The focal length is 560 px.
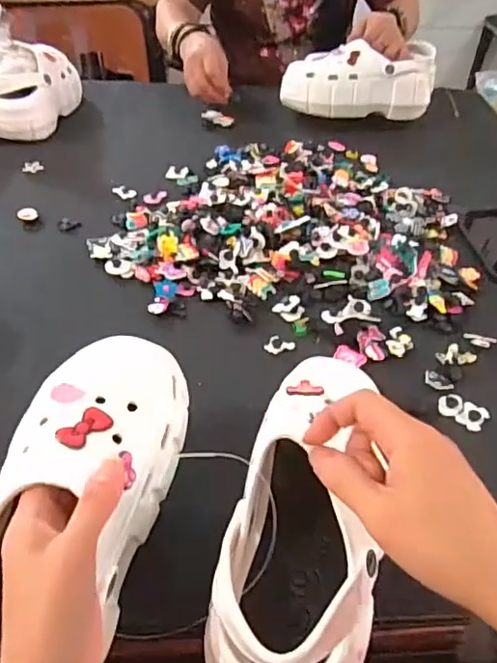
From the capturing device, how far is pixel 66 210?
741 mm

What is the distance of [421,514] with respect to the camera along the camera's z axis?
25.9 cm

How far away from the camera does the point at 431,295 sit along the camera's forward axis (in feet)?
2.04

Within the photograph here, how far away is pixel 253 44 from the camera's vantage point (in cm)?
120.7

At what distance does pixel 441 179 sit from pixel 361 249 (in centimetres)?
54.2

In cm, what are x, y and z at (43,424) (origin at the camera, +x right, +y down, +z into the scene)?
(-13.3, 6.0, 36.6)

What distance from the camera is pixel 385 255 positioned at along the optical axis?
65.4 centimetres

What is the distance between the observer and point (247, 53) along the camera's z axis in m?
1.22

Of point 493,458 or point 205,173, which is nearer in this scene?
point 493,458

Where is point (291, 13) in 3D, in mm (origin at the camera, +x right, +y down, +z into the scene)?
(91, -666, 1171)

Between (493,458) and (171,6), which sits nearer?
(493,458)

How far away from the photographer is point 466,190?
1.08 m

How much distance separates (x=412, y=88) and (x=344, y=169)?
0.23m

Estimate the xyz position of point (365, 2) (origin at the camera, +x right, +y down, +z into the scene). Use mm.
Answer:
(250, -704, 1198)

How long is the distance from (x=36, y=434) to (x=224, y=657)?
174 mm

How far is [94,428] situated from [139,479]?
46 millimetres

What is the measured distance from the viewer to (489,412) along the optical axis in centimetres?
51.5

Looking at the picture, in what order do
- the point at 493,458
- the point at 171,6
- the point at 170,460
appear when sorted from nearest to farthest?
the point at 170,460
the point at 493,458
the point at 171,6

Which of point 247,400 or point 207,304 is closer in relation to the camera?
point 247,400

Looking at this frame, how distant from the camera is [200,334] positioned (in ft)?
1.90

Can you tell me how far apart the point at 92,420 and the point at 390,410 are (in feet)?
0.61

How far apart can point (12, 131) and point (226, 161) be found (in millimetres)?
324

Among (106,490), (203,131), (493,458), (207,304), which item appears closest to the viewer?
(106,490)
